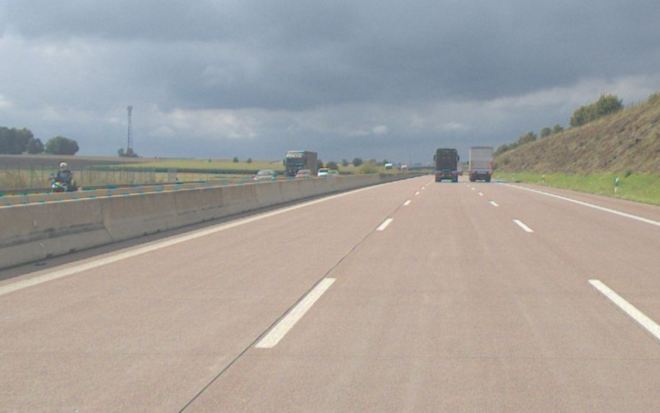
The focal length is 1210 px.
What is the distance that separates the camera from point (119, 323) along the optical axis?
38.9 feet

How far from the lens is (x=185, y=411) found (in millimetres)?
7648

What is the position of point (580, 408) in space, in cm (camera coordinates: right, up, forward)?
(157, -122, 755)

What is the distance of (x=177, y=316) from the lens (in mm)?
12411

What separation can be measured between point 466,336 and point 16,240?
936 centimetres

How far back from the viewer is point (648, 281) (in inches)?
627

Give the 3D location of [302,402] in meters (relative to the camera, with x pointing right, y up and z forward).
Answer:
(-0.16, -1.19, 7.84)

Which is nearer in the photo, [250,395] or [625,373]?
[250,395]

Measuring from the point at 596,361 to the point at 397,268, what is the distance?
8.46 metres

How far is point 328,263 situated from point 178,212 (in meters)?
10.7

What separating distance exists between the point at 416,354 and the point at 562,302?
400cm

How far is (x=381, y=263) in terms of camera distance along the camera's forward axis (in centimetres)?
1870

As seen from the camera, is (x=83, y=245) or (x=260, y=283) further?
(x=83, y=245)

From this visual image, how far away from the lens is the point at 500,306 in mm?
12997

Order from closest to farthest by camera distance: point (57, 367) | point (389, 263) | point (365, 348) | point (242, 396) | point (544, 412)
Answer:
point (544, 412)
point (242, 396)
point (57, 367)
point (365, 348)
point (389, 263)

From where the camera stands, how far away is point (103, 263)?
1874cm

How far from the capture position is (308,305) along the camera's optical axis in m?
13.2

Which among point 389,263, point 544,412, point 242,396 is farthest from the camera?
point 389,263

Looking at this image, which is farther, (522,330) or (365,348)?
(522,330)

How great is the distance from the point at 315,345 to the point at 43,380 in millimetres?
2446

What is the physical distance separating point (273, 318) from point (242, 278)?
13.8 ft

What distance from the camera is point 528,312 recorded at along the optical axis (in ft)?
40.8

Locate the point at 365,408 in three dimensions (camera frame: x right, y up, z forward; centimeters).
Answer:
(23, -121, 772)
